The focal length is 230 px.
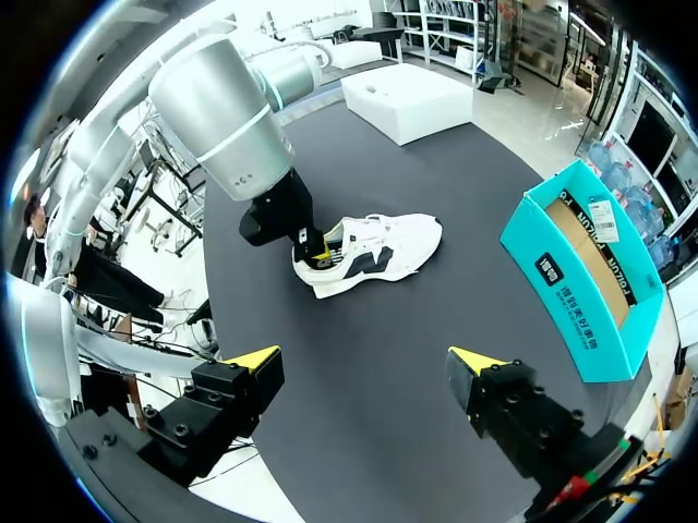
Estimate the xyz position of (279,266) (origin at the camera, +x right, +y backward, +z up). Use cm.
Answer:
(-19.8, -50.6, 0.4)

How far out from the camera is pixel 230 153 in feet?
0.563

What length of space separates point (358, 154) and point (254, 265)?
428mm

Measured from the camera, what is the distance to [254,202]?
0.827ft

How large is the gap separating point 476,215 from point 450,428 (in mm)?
451

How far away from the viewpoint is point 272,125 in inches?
7.38

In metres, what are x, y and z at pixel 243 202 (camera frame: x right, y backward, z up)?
(-0.385, -0.631, 0.209)

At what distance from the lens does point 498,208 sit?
1.545 feet

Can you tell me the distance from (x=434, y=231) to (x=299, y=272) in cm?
26.4

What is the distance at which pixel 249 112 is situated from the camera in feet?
0.516

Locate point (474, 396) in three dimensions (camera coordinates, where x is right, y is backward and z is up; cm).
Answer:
(4.5, -7.6, -5.3)

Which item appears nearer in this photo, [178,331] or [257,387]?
[257,387]

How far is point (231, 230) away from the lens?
591 millimetres

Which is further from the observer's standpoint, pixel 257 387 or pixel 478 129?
pixel 478 129

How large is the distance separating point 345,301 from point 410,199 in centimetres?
28.0

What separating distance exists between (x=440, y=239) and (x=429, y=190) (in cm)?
14.1

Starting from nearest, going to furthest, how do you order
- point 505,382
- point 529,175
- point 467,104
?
point 505,382 < point 529,175 < point 467,104

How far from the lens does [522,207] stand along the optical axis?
1.057ft

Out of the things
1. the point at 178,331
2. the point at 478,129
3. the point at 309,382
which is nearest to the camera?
the point at 309,382

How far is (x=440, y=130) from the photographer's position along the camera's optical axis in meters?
0.608

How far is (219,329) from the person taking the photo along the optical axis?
0.468 meters

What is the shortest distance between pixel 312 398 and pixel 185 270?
6.497ft

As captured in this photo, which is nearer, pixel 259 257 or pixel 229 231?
pixel 259 257
